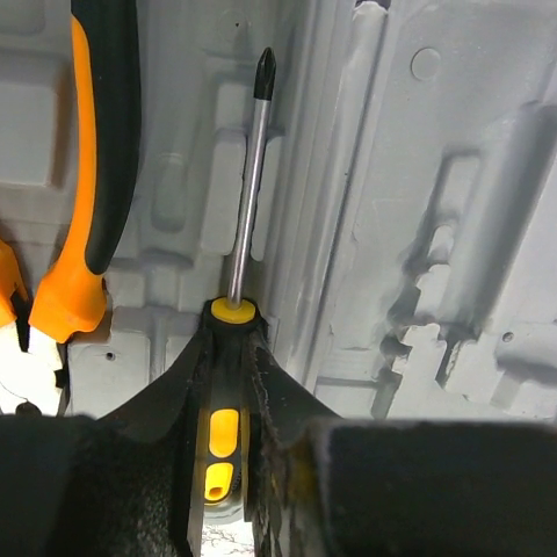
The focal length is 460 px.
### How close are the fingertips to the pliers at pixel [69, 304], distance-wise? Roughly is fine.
It measures 0.05 meters.

